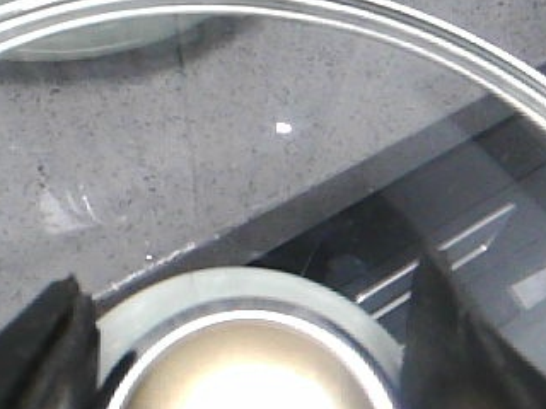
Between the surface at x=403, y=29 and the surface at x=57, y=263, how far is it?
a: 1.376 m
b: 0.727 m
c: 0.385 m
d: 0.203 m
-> d
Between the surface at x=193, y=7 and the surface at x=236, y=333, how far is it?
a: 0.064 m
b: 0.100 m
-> b
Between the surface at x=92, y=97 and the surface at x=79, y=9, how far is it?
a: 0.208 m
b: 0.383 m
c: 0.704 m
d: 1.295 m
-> a
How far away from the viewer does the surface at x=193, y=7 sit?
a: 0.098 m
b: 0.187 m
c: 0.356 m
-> b
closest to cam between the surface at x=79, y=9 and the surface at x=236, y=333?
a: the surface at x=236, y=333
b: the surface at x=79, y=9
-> a
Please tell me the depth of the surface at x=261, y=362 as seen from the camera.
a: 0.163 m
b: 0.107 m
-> b
